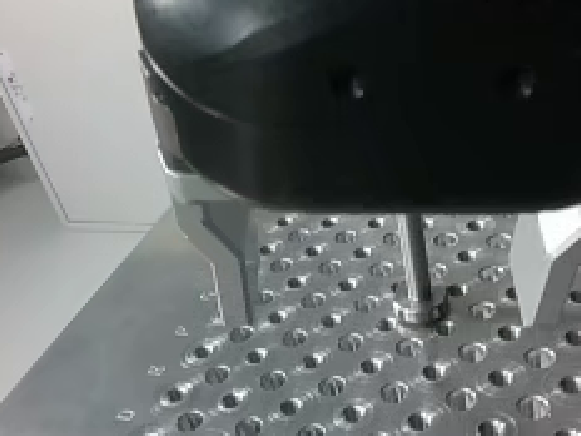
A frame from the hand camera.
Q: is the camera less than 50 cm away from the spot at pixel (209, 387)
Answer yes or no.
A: yes
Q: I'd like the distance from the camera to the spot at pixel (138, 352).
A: 26.8 cm
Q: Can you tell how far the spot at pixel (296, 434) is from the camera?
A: 21.9 cm
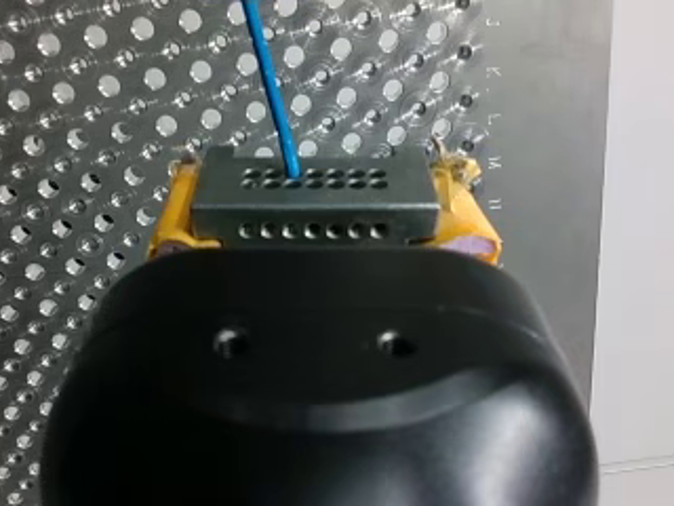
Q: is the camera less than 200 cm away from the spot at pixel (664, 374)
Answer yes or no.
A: yes
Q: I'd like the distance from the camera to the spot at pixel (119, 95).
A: 26.9 cm
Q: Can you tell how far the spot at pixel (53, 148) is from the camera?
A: 27.6 cm
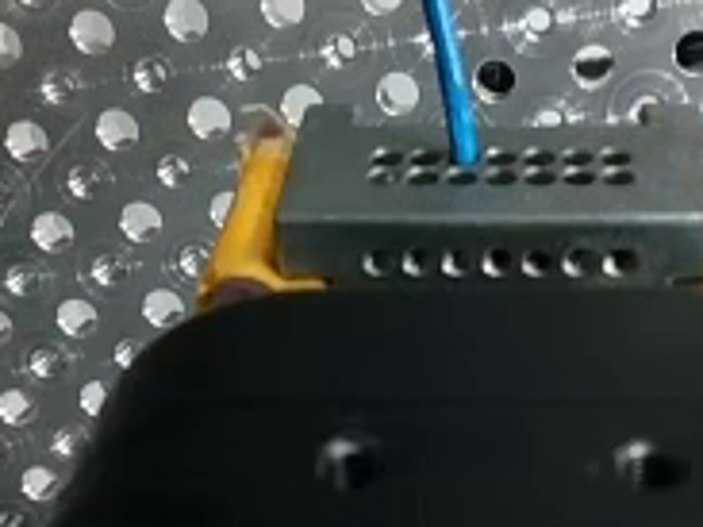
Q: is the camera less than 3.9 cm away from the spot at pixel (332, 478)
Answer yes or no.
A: no
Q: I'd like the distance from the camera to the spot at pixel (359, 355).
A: 8.8 cm
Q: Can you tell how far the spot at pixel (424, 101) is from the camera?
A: 23.8 cm
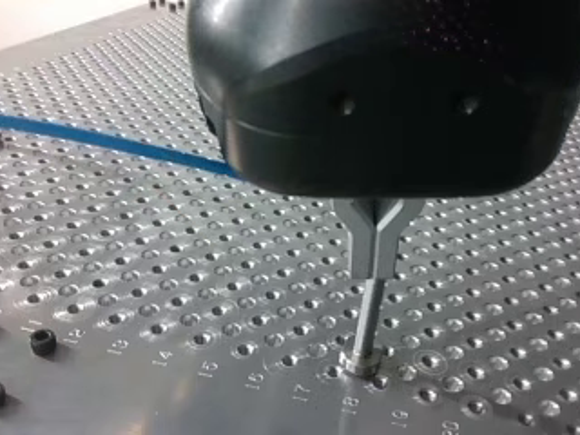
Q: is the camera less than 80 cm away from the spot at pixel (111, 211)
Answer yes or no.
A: yes
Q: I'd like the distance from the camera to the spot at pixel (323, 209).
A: 35.4 cm
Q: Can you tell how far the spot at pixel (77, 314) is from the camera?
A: 25.4 cm
